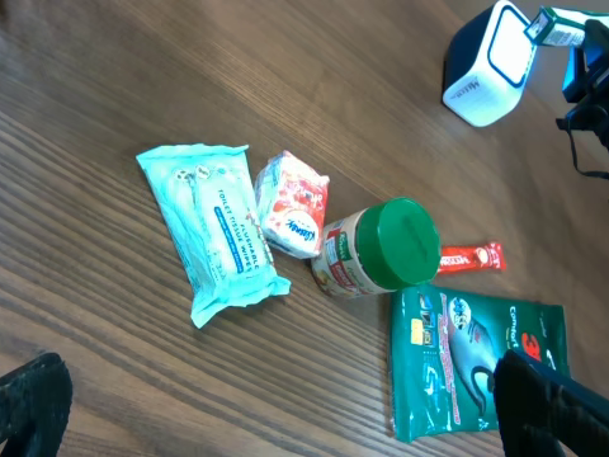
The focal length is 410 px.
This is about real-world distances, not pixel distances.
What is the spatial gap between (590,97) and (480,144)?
0.149 meters

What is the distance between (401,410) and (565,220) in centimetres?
46.3

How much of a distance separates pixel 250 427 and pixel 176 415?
55 mm

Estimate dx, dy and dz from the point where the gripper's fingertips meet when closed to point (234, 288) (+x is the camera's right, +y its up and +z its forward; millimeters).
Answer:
(-41, -5, 172)

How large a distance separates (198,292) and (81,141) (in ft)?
0.423

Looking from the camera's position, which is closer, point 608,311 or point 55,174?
point 55,174

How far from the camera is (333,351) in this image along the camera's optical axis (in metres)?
0.343

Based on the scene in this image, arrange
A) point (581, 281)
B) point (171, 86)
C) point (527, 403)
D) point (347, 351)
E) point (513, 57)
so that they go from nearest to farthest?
point (527, 403) → point (171, 86) → point (347, 351) → point (513, 57) → point (581, 281)

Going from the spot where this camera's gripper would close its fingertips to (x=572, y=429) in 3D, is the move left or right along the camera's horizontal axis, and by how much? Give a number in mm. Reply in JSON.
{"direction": "right", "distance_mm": 51}

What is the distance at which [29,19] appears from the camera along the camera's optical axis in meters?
0.270

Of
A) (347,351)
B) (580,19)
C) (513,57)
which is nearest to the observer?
(347,351)

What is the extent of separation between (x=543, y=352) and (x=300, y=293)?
1.122 ft

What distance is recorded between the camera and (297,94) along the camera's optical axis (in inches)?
15.54

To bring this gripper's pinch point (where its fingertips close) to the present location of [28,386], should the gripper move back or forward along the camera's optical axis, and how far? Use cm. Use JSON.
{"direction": "back", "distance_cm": 2.0}

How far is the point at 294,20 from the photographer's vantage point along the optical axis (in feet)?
1.374

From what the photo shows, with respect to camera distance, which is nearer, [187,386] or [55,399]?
[55,399]

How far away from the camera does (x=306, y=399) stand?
31.7cm

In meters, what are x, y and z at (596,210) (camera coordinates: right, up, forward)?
(0.501, 0.032, 0.726)

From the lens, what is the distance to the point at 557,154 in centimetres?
69.1

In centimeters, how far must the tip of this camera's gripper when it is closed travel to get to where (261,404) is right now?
22.3

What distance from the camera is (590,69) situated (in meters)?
0.421

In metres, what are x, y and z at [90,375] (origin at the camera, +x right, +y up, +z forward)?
(-0.129, -0.088, 0.239)

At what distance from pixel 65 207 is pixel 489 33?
49.2 cm

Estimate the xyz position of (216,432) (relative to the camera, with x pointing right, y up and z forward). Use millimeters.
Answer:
(-60, -137, 272)

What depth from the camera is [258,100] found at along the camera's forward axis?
365mm

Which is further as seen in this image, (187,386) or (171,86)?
(171,86)

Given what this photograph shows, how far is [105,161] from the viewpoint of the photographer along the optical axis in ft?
0.905
